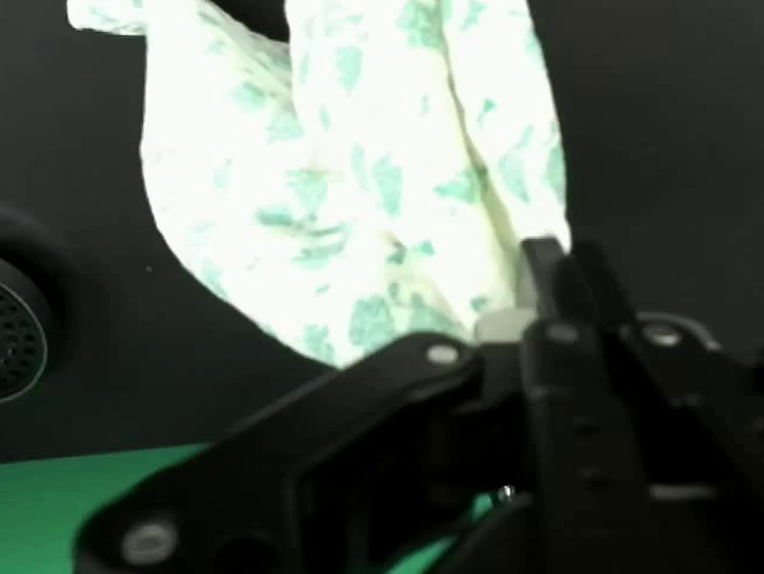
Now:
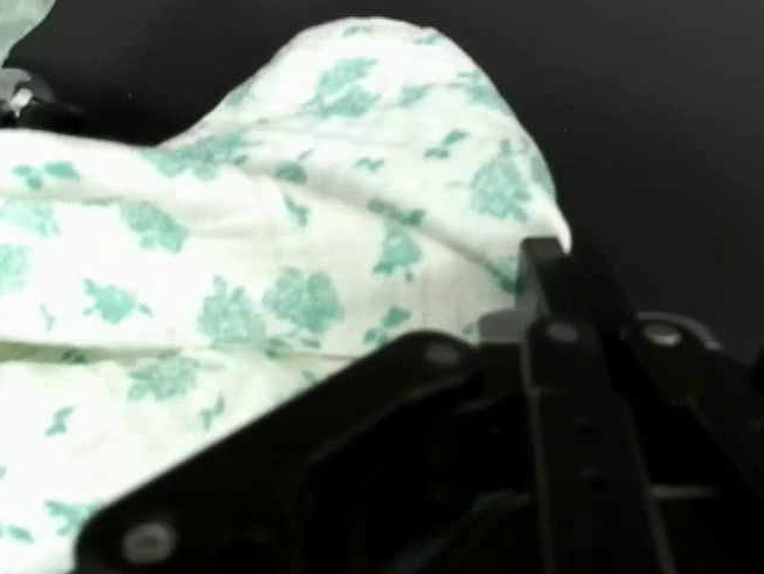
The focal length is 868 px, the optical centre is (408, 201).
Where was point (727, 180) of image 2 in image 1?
out of view
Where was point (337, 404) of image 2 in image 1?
on the gripper
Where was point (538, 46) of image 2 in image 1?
out of view
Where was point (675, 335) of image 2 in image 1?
on the gripper
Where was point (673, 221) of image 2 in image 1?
out of view
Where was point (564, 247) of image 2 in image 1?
on the gripper
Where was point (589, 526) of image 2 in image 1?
on the gripper
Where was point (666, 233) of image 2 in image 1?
out of view
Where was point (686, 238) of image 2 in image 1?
out of view
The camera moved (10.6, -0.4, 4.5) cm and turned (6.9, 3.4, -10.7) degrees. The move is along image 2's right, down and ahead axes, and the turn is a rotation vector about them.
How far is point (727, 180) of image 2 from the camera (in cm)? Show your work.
Same point in image 1: out of view, so can't triangulate
Depth by eye ≈ 35.4 cm
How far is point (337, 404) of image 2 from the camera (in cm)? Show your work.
Same point in image 1: it moves with the camera, so can't triangulate
Depth by eye ≈ 10.9 cm
